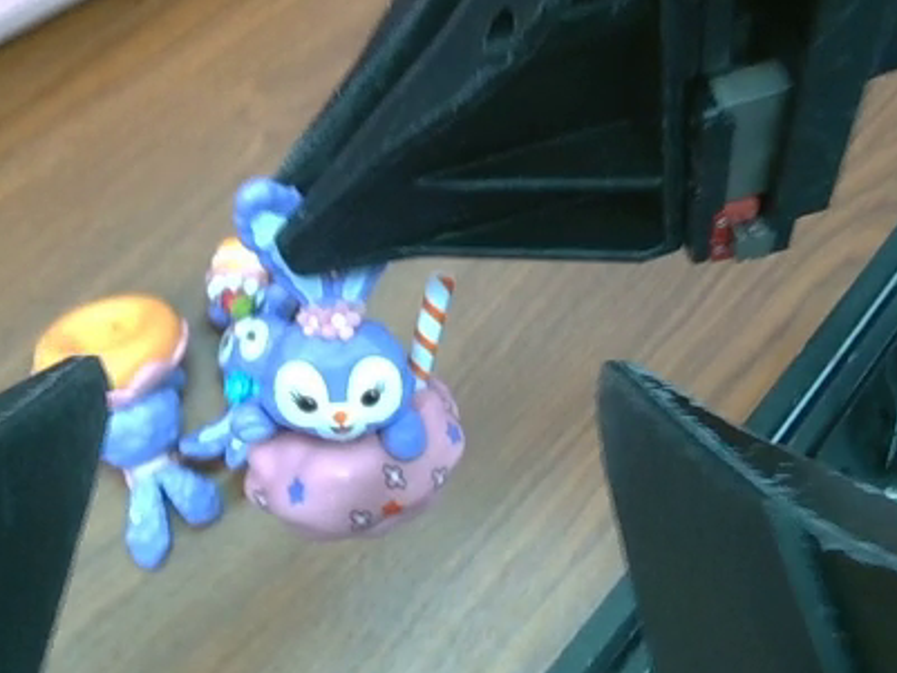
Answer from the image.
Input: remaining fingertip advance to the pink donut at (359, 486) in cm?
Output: 1
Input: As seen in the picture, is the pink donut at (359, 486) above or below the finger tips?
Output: below
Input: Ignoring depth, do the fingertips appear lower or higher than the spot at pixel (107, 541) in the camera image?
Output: higher
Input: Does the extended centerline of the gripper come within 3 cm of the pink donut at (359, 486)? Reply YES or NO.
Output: NO
